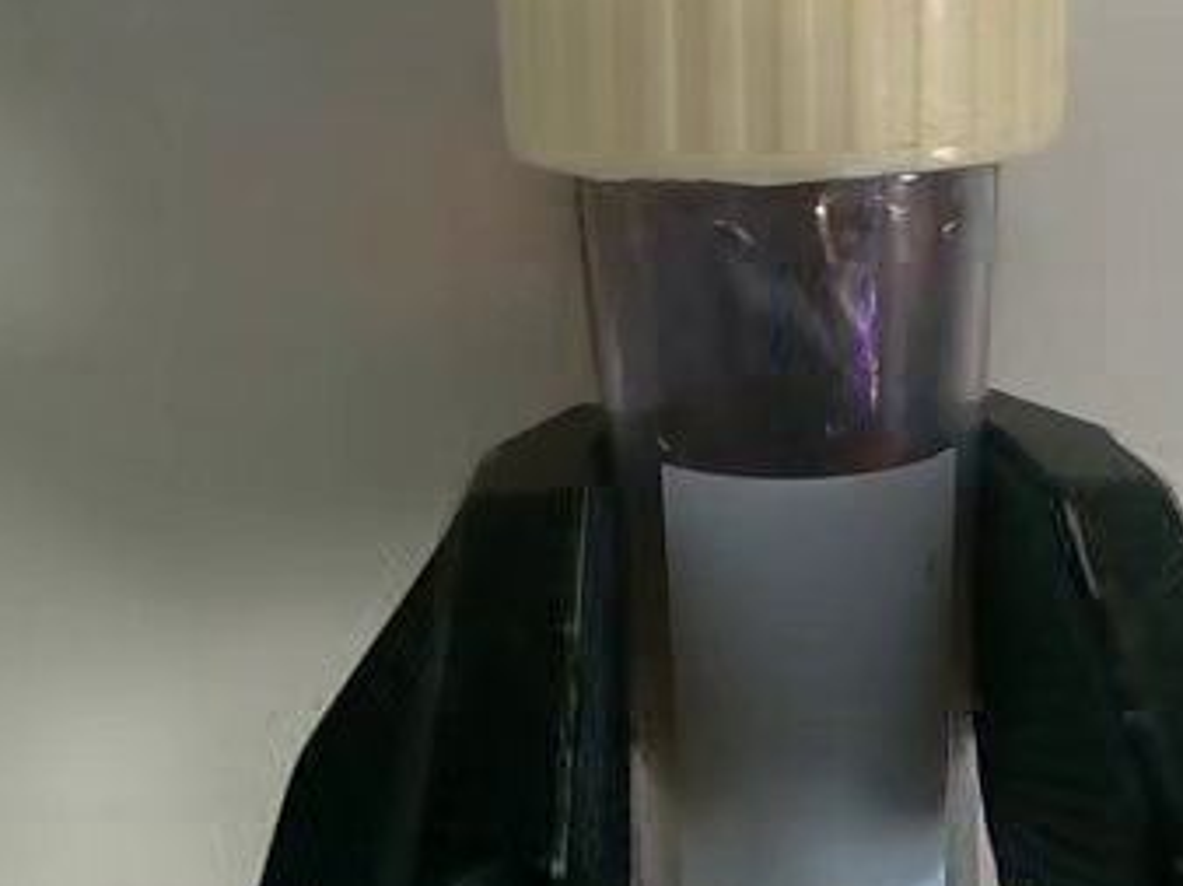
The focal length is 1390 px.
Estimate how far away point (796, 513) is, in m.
0.080
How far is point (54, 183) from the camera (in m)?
0.101
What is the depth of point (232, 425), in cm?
10.5
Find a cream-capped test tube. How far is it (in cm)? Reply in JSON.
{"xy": [785, 117], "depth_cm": 7.3}
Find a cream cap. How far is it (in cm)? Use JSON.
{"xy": [747, 57], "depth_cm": 7.3}
